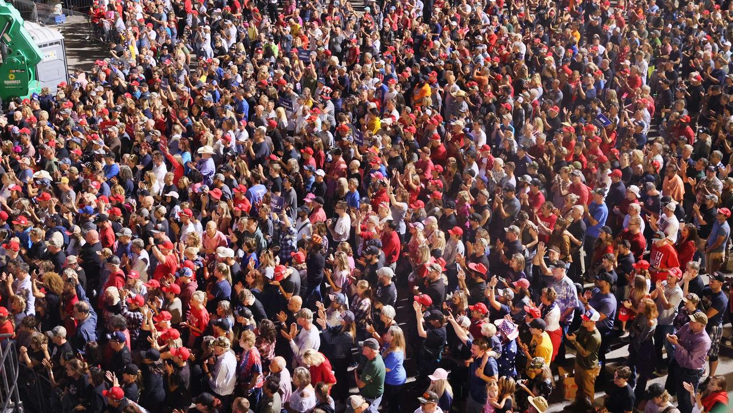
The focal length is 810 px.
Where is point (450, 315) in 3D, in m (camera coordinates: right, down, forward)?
(0.85, 1.09, 8.20)

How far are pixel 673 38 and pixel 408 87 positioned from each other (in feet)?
22.7

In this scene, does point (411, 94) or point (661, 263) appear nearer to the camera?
point (661, 263)

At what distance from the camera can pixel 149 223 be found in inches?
405

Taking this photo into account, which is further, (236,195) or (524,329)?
(236,195)

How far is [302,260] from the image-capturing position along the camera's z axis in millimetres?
9312

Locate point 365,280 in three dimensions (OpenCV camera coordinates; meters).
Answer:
(-0.02, 0.80, 8.73)

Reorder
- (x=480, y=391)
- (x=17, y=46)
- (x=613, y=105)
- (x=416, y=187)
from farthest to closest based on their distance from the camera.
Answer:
1. (x=17, y=46)
2. (x=613, y=105)
3. (x=416, y=187)
4. (x=480, y=391)

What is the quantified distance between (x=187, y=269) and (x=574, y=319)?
14.1 ft

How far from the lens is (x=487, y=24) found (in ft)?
68.1

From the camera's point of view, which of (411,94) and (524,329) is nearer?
(524,329)

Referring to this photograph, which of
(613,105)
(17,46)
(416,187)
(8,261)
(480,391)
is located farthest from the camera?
(17,46)

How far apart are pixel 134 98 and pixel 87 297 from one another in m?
6.71

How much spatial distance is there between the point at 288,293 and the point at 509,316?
241 centimetres

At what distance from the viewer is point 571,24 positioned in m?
20.0

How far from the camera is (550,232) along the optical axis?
10.4 meters

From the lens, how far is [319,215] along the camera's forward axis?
1065 cm

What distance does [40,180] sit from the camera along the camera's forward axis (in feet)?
39.4

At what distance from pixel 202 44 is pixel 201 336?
38.9 feet

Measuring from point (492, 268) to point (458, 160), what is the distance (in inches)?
117

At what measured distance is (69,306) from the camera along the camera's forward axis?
877cm

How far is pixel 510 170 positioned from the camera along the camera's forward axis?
11578mm

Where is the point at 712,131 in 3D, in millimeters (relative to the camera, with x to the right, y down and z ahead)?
(5861, -1275, 13781)
